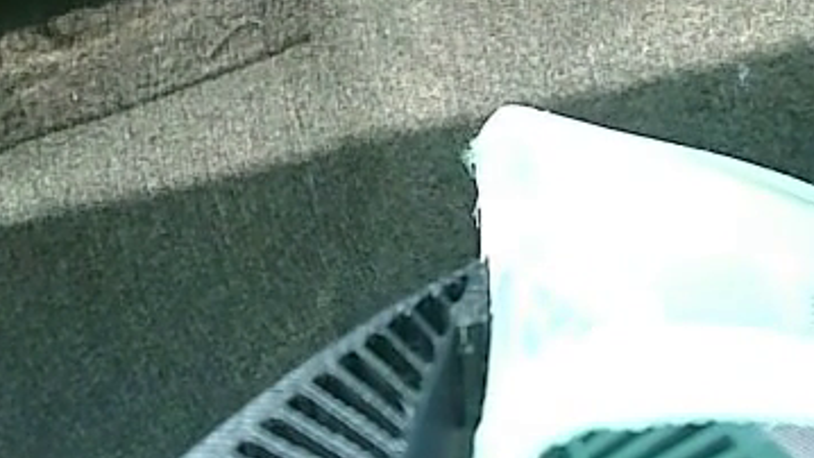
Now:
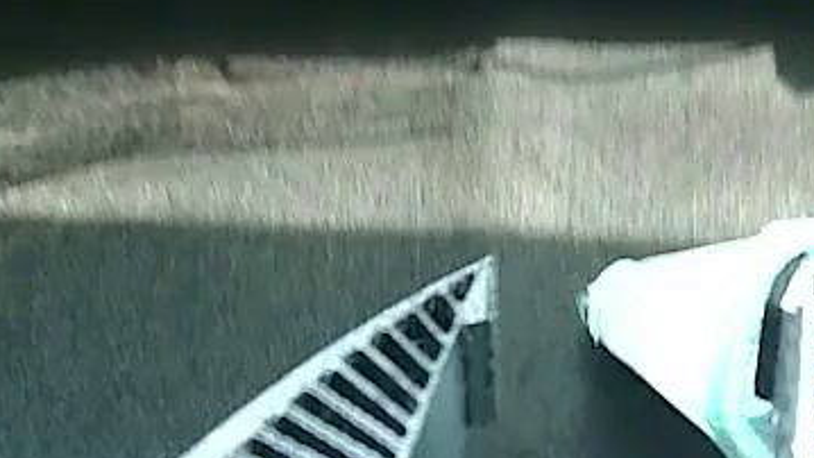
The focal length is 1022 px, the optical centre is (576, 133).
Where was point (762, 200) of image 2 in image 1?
[663, 26]
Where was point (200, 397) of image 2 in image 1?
[135, 395]
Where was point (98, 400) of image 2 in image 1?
[34, 424]
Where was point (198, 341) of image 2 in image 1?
[115, 337]
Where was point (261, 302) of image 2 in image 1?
[167, 280]
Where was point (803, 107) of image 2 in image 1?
out of view
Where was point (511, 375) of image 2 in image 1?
hidden
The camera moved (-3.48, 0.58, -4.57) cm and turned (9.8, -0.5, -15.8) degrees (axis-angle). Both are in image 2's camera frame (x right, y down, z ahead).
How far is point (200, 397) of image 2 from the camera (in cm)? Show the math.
In image 1: (135, 395)
Lens distortion: small
With the camera's turn undone = (135, 395) rotated by (-9.8, 0.5, 15.8) degrees = (42, 449)
Parallax in x = 42 - 200 = -158 px
Pixels from centre = 42 - 576 = -534 px
Depth = (focal length * move right - pixels from centre * move ahead) / parallax = (1022 * (-3.48) - (-534) * (-4.57)) / (-158) = (-3556.56 - 2440.38) / (-158) = -5996.94 / (-158) = 38.0 cm
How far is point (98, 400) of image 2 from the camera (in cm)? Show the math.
In image 1: (34, 424)
Lens distortion: small
With the camera's turn undone = (34, 424) rotated by (-9.8, 0.5, 15.8) degrees = (-69, 450)
Parallax in x = -69 - 98 = -167 px
Pixels from centre = -69 - 576 = -645 px
Depth = (focal length * move right - pixels from centre * move ahead) / parallax = (1022 * (-3.48) - (-645) * (-4.57)) / (-167) = (-3556.56 - 2947.65) / (-167) = -6504.21 / (-167) = 38.9 cm
